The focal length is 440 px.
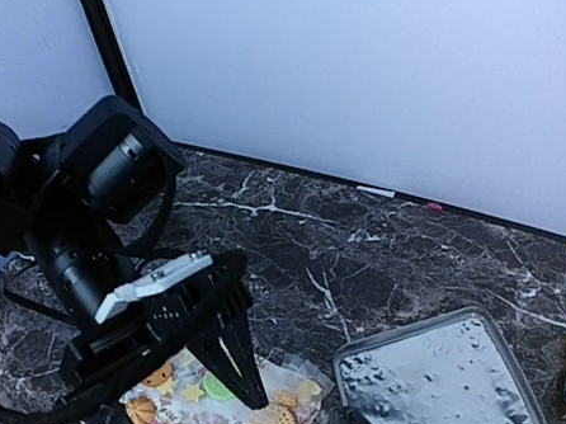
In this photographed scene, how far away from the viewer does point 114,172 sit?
247 mm

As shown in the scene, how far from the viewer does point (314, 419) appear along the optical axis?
397mm

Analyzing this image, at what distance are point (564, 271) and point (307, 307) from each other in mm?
335

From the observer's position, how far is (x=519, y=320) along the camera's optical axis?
1.447 ft

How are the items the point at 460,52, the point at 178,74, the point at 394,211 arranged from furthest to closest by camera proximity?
the point at 178,74
the point at 394,211
the point at 460,52

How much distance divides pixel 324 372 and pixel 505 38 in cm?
41.8

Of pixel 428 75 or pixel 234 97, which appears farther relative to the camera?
pixel 234 97

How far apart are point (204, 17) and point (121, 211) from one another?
47.1 cm

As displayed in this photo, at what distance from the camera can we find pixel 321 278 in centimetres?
53.2

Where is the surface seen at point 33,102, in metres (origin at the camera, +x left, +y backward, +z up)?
(0.433, -0.658, 0.195)

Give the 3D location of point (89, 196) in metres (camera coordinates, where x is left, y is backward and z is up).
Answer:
(0.119, -0.250, 0.010)

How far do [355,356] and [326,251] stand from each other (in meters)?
0.157

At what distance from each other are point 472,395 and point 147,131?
1.267ft

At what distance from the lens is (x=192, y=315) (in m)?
0.184

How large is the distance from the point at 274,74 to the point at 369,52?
6.36 inches

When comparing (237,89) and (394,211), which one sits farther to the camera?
(237,89)

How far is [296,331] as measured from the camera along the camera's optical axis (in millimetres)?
480

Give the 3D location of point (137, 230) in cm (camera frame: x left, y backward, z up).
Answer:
(22.4, -64.5, -2.9)

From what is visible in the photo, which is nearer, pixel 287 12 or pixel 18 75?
pixel 287 12

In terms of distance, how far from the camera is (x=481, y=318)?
45.0 centimetres

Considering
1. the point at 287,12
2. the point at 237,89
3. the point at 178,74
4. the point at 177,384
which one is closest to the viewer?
the point at 177,384

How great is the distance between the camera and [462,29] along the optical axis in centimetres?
44.8

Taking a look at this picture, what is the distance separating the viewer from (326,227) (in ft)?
1.963
